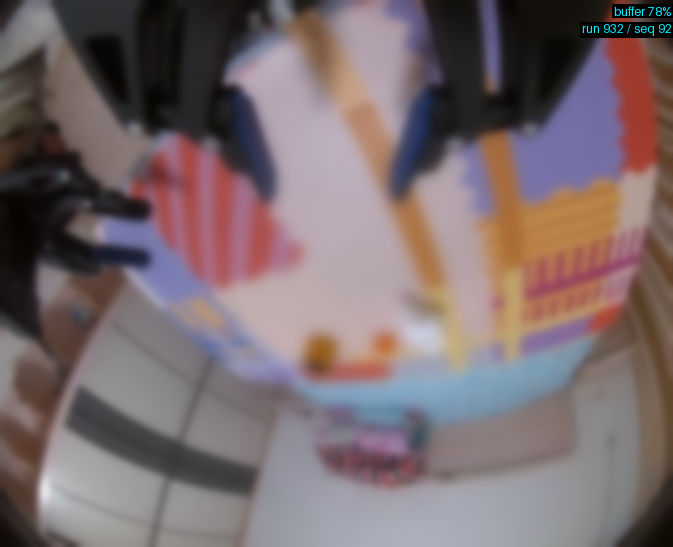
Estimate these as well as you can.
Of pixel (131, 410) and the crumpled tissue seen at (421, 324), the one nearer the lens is the crumpled tissue seen at (421, 324).
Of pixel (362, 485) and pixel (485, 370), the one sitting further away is pixel (362, 485).
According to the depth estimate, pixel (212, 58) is 4.1 cm from the camera.
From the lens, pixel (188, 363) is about 164.2 cm away.
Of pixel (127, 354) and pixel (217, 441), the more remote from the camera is pixel (217, 441).
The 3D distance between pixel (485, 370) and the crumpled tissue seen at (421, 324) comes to 91.6 cm.
